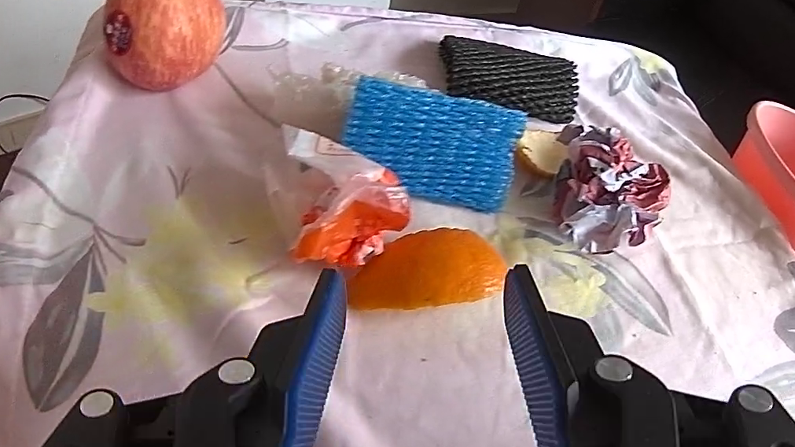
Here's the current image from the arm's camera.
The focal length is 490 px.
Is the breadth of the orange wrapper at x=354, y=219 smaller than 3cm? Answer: no
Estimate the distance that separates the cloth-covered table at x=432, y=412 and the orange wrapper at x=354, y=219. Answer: 84mm
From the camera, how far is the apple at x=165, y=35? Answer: The camera is 241mm from the apple at x=165, y=35.
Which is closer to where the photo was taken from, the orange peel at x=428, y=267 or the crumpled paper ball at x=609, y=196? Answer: The orange peel is closer.
